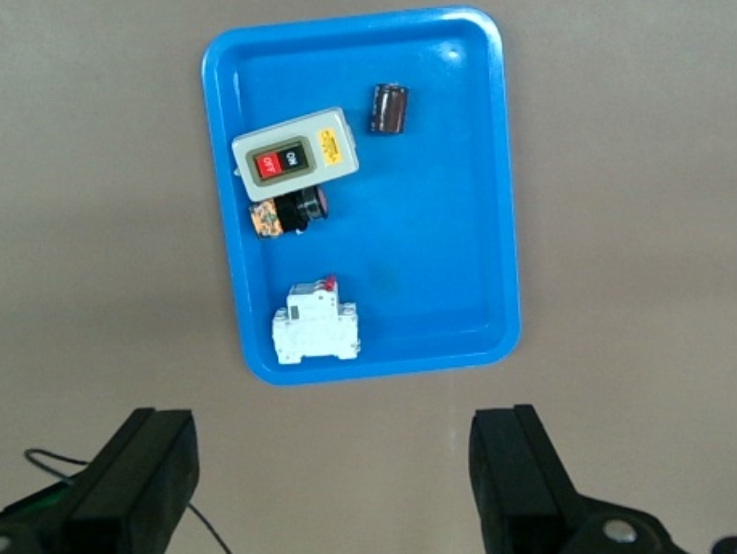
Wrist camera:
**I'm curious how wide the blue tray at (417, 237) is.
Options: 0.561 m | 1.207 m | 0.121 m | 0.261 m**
0.261 m

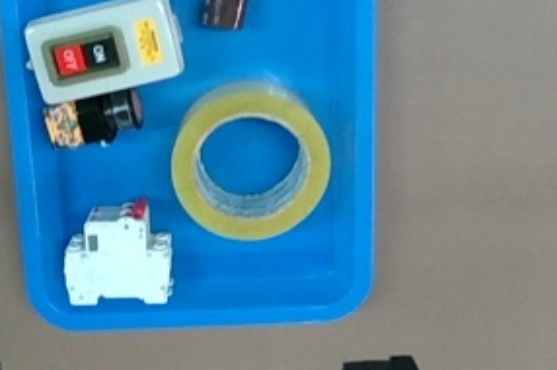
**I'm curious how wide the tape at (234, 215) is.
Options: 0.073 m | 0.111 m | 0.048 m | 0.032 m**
0.111 m

